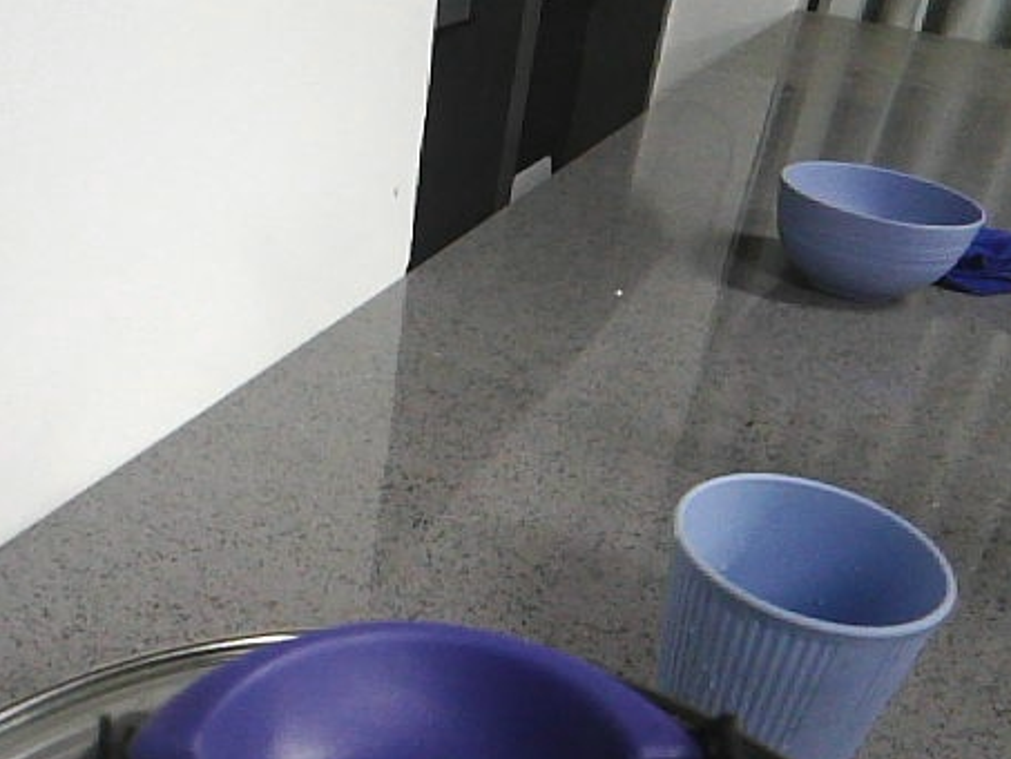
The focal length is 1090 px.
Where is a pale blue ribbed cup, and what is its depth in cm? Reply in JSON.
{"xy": [851, 608], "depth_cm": 36.9}
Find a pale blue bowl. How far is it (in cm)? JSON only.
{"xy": [869, 231], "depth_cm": 76.1}
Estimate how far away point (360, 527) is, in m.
0.50
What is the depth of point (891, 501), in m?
0.57
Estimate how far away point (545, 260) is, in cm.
82.0
